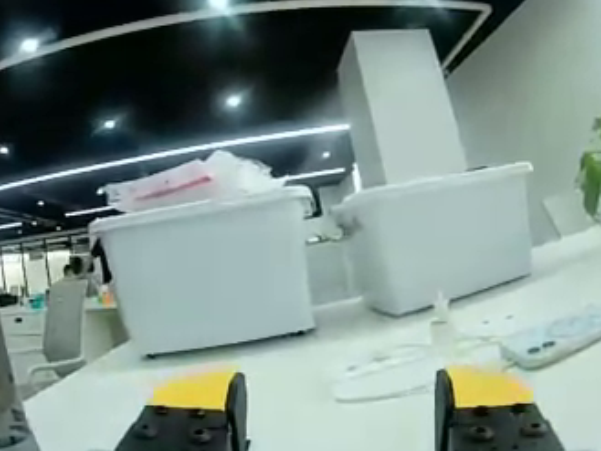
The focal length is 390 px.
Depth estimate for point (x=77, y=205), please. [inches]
212.4
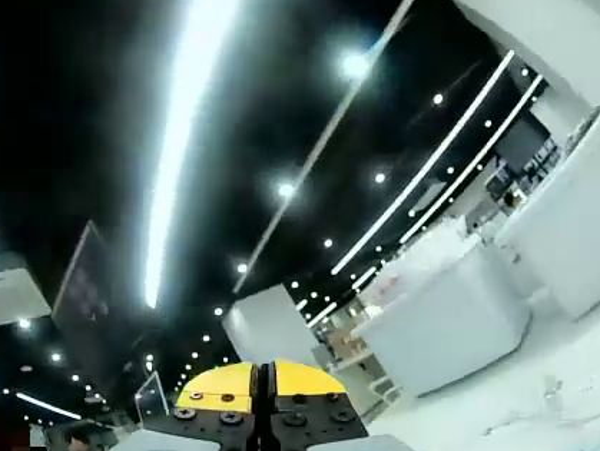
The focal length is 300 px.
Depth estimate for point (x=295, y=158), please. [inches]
134.9
